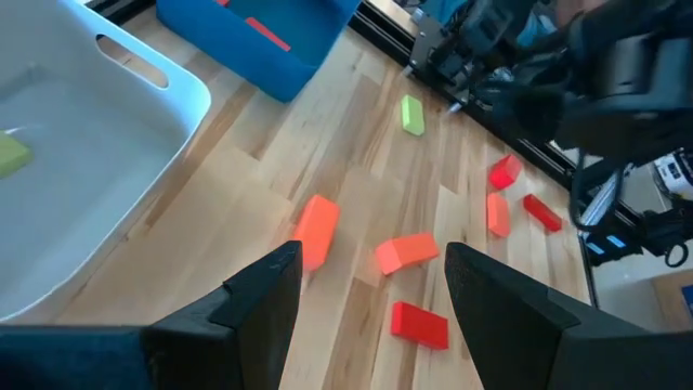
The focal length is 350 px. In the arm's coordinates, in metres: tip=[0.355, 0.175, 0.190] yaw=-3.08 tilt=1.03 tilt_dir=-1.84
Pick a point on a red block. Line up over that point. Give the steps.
Red block: at (419, 325)
Spot straight below the gripper: (231, 359)
Error right in the image: about 0.172 m
Error up in the image: about 0.043 m
Image right, in the arm's axes = (cos(yaw), sin(yaw)) = (cos(-3.08), sin(-3.08)) = (-0.998, -0.062)
Image up, in the arm's axes = (-sin(yaw), cos(yaw)) = (0.062, -0.998)
Move = error right * image right + error up * image up = 0.172 * (-0.998, -0.062) + 0.043 * (0.062, -0.998) = (-0.169, -0.054) m
Target = tip + move = (0.355, 0.175) + (-0.169, -0.054) = (0.186, 0.121) m
Length of the move = sqrt((-0.169)^2 + (-0.054)^2) = 0.177 m
Lined up before the move (within 0.02 m)? 0.177 >= 0.02, so no
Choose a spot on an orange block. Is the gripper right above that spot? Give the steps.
Orange block: at (403, 252)
Spot straight below the gripper: (231, 359)
Error right in the image: about 0.146 m
Error up in the image: about 0.108 m
Image right, in the arm's axes = (cos(yaw), sin(yaw)) = (cos(-3.08), sin(-3.08)) = (-0.998, -0.062)
Image up, in the arm's axes = (-sin(yaw), cos(yaw)) = (0.062, -0.998)
Move = error right * image right + error up * image up = 0.146 * (-0.998, -0.062) + 0.108 * (0.062, -0.998) = (-0.139, -0.117) m
Target = tip + move = (0.355, 0.175) + (-0.139, -0.117) = (0.216, 0.058) m
Length of the move = sqrt((-0.139)^2 + (-0.117)^2) = 0.182 m
Lined up (within 0.02 m)? 0.182 >= 0.02, so no
